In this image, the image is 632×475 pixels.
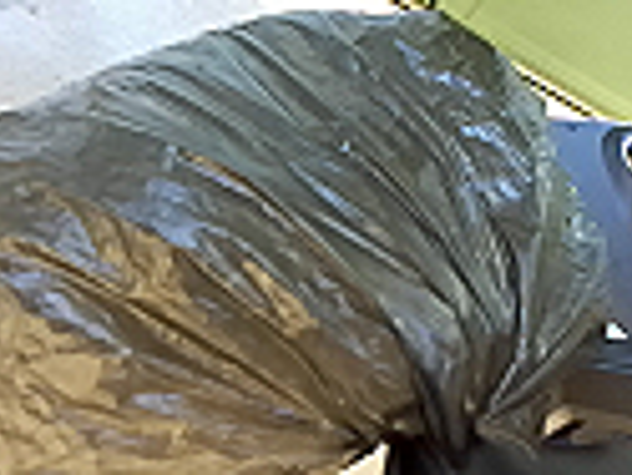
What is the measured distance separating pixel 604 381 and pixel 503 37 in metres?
0.815

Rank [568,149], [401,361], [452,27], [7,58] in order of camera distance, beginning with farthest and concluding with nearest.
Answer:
[7,58] > [568,149] > [452,27] > [401,361]

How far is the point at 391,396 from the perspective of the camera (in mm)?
118

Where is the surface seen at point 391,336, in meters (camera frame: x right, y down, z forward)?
(0.020, 0.026, 0.119)

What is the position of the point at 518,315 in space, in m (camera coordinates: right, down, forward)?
(0.058, 0.023, 0.128)

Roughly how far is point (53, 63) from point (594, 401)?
86.0 centimetres

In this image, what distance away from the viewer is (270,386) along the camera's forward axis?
0.124 metres

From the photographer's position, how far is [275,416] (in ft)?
0.410

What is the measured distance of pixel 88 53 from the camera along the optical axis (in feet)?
2.557

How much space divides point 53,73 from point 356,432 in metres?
0.832

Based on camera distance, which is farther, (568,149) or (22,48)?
(22,48)

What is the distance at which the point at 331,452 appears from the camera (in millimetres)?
127

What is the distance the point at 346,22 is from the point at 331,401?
0.148 metres

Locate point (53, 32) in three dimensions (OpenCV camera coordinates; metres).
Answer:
(-0.426, -0.334, 0.778)

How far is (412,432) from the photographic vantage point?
121 mm

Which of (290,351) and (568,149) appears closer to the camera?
(290,351)

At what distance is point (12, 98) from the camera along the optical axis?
2.430 ft

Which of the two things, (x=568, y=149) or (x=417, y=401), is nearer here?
(x=417, y=401)

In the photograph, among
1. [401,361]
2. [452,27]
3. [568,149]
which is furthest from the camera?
[568,149]

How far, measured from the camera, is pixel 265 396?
12.5cm

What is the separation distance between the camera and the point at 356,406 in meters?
0.120

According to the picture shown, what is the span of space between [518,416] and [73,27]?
0.895m

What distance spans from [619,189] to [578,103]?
0.429m
